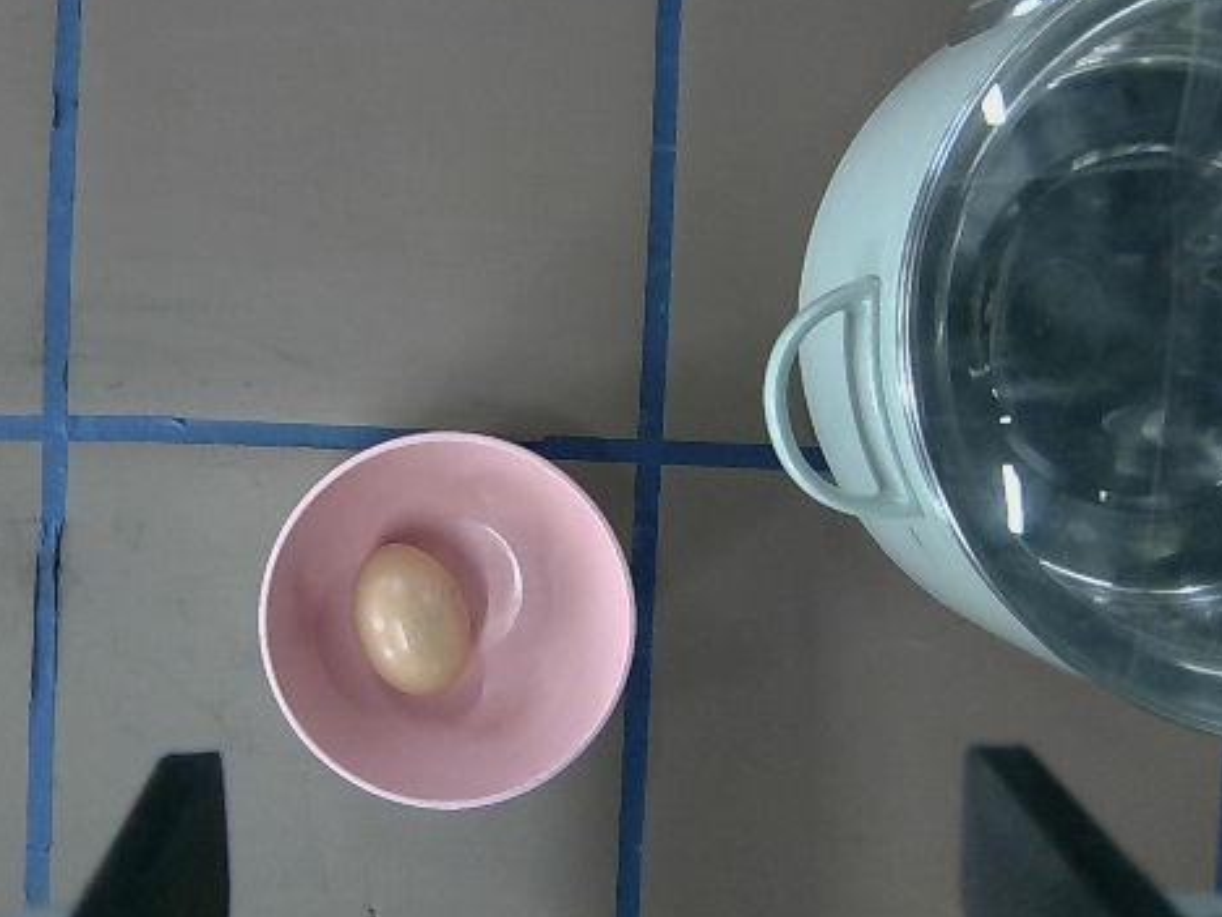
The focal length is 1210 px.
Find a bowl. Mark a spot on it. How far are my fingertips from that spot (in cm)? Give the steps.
Where the fingertips would meet: at (586, 777), depth ≈ 16.0 cm
Bowl: at (554, 717), depth ≈ 43.6 cm
Forward = object depth - fingertip depth = 43.6 - 16.0 = 27.6 cm
Right of the fingertips ≈ 0.9 cm
Down from the fingertips ≈ 7.8 cm
Straight-line distance = sqrt(forward^2 + right^2 + down^2) = sqrt(27.6^2 + 0.9^2 + 7.8^2) = 28.7 cm
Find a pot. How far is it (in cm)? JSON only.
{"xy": [857, 233], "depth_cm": 38.1}
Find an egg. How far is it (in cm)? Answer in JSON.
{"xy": [411, 617], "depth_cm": 46.5}
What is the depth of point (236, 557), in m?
0.488
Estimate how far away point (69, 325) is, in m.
0.487
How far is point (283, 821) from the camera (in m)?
0.488
